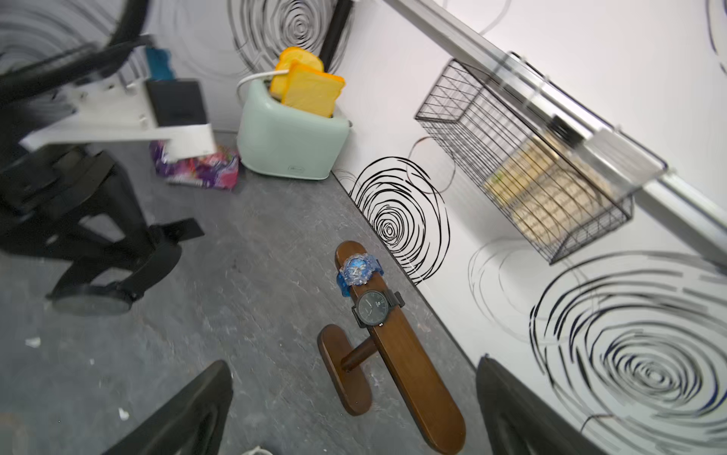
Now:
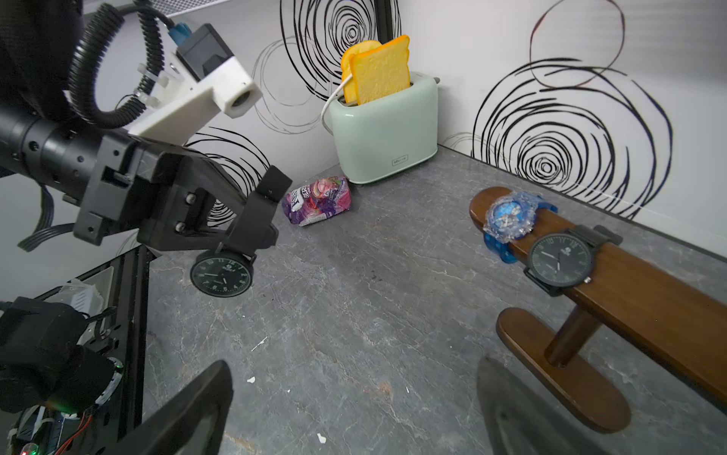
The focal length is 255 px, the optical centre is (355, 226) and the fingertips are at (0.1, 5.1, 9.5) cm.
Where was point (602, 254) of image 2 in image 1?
[392, 312]
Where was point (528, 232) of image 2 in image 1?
[363, 284]
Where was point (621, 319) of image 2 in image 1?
[387, 351]
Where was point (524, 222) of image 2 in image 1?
[364, 277]
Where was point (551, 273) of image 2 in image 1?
[365, 314]
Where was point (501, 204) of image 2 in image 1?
[356, 259]
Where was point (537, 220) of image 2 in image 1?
[371, 278]
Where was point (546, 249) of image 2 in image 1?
[368, 298]
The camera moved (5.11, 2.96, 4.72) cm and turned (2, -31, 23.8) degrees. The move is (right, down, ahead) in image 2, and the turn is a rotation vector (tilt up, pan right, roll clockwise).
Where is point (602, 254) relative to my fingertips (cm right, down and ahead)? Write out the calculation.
Same point in image 1: (392, 312)
Lens distortion: small, but non-square pixels can throw off triangulation
Depth ≈ 18.9 cm
Right of the camera = (x - centre x) · depth / focal length = (602 - 355) · 18.9 / 255 = 18.3 cm
Down from the camera = (y - centre y) · depth / focal length = (254 - 226) · 18.9 / 255 = 2.1 cm
From the fingertips = (right, down, depth) - fingertips = (18.3, 2.1, 18.9) - (0.1, 5.1, 9.5) = (18.2, -3.0, 9.4) cm
Would closing now pinch that exact spot? no
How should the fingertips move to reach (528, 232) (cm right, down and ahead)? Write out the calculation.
Same point in image 1: (363, 284)
Lens distortion: small, but non-square pixels can throw off triangulation
Depth ≈ 22.1 cm
Right of the camera = (x - centre x) · depth / focal length = (528 - 355) · 22.1 / 255 = 15.0 cm
Down from the camera = (y - centre y) · depth / focal length = (232 - 226) · 22.1 / 255 = 0.5 cm
From the fingertips = (right, down, depth) - fingertips = (15.0, 0.5, 22.1) - (0.1, 5.1, 9.5) = (14.9, -4.6, 12.6) cm
Would closing now pinch that exact spot? no
